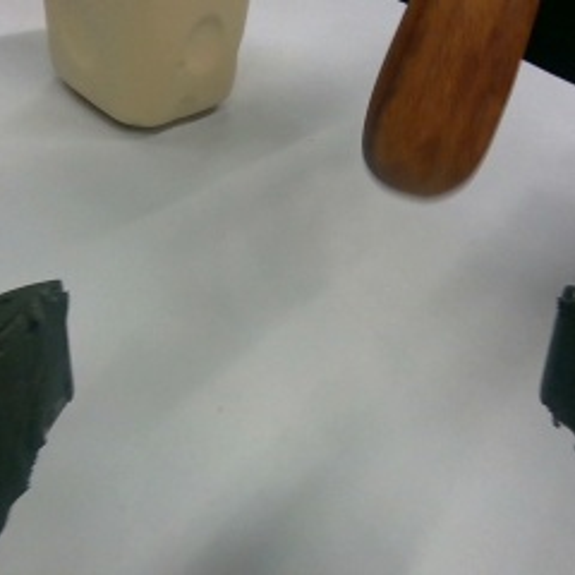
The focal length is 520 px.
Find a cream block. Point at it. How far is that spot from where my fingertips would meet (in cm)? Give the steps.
Where the fingertips would meet: pixel (303, 322), depth ≈ 11.4 cm
Cream block: pixel (147, 53), depth ≈ 24.1 cm
Ahead = object depth − fingertip depth = 24.1 − 11.4 = 12.7 cm
Right of the fingertips ≈ -6.2 cm
Down from the fingertips ≈ -11.6 cm
Distance = √(ahead² + right² + down²) = √(12.7² + (-6.2)² + (-11.6)²) = 18.3 cm
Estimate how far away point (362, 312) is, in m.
0.225
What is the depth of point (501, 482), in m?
0.184
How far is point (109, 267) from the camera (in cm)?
21.3
